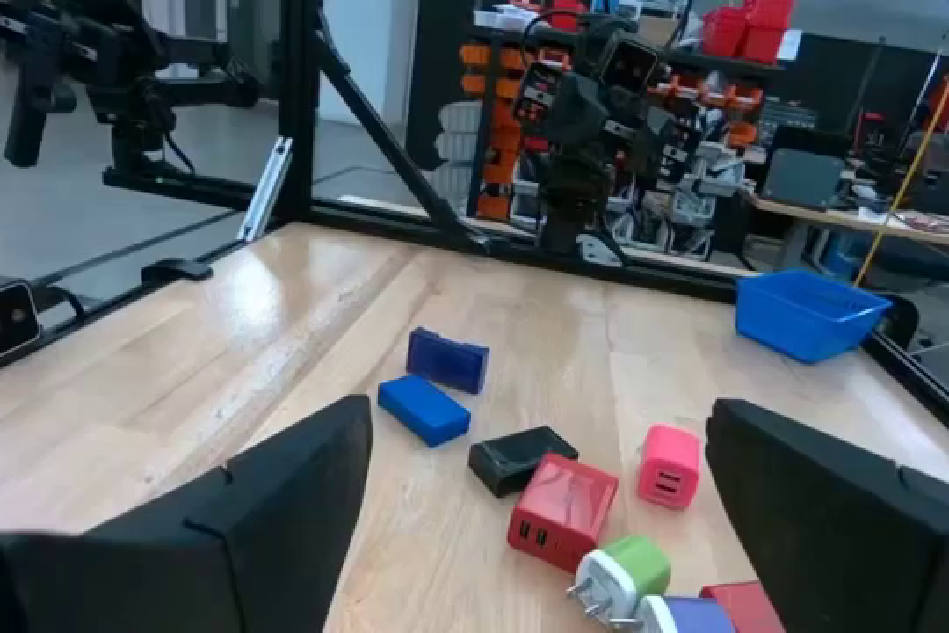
Relative to the green block at pixel [637, 552], tell me if the blue block at pixel [436, 419] is right or left in the image.
Options: left | right
left
In image coordinates, is the red plug adapter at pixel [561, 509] located right or left of the red block at pixel [742, 598]?
Options: right | left
left
Is the width of the blue block at pixel [436, 419] smaller than 50 millimeters?
Options: No | Yes
Yes
